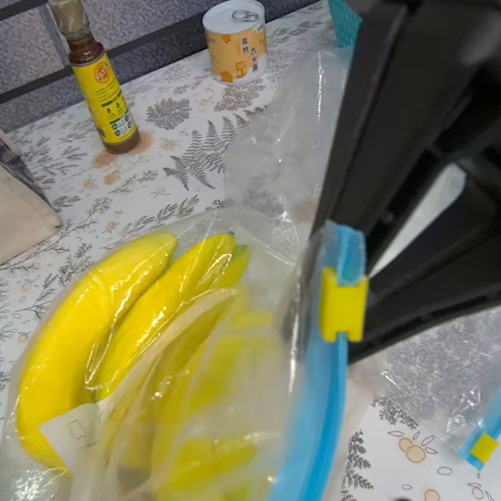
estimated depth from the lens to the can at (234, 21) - 0.498 m
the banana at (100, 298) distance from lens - 0.224 m
